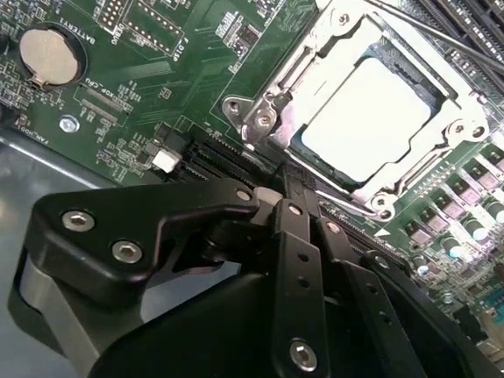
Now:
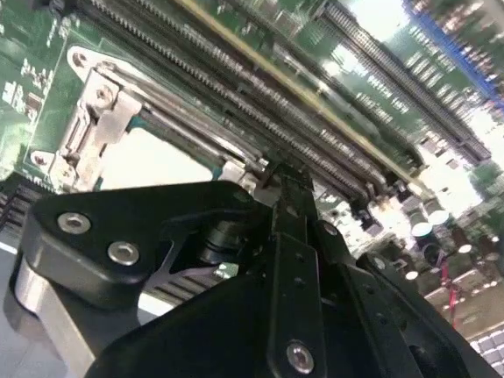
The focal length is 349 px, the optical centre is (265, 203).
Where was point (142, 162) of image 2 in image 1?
[361, 101]
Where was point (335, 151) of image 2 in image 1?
out of view
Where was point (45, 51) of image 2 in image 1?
out of view
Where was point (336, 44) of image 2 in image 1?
out of view
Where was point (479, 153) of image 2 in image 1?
out of view
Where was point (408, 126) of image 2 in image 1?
out of view
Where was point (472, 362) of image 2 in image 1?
on the gripper
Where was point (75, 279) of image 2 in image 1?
moved
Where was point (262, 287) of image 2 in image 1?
on the gripper
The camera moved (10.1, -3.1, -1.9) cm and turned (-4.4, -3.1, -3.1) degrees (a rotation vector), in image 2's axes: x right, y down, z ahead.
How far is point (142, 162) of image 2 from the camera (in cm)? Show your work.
Match in image 1: (361, 101)
Lens distortion: small
Corrected for the turn = (361, 101) rotated by (4.4, 3.1, 3.1) degrees = (391, 75)
Shift in x = 391 - 142 = 249 px
Pixels from centre = 391 - 265 = 126 px
Depth = (focal length × move right - pixels from centre × move ahead) / shift = (349 × 10.1 - 126 × (-1.9)) / 249 = (3524.9 - (-239.4)) / 249 = 3764.3 / 249 = 15.1 cm
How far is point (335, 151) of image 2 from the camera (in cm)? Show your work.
Match in image 1: out of view, so can't triangulate
Estimated depth ≈ 14.9 cm
